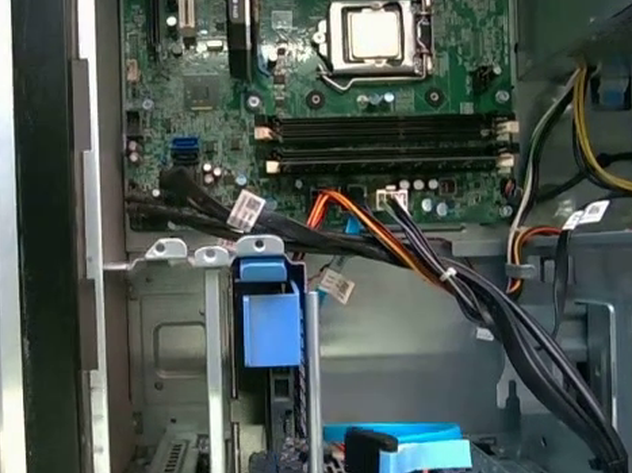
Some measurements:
length of the processor socket @ 368,39 - 7.4 centimeters
the processor socket @ 368,39 grasp width - 5.0 centimeters
